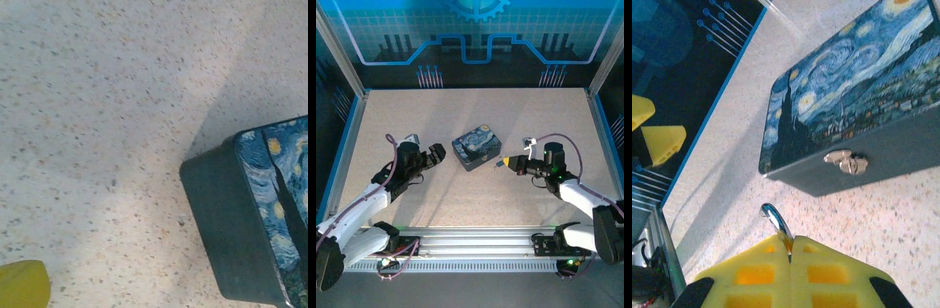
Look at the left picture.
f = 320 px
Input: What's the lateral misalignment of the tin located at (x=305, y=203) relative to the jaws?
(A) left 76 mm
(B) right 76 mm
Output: (B) right 76 mm
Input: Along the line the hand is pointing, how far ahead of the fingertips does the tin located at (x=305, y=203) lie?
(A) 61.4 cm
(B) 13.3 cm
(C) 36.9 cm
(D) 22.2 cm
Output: (B) 13.3 cm
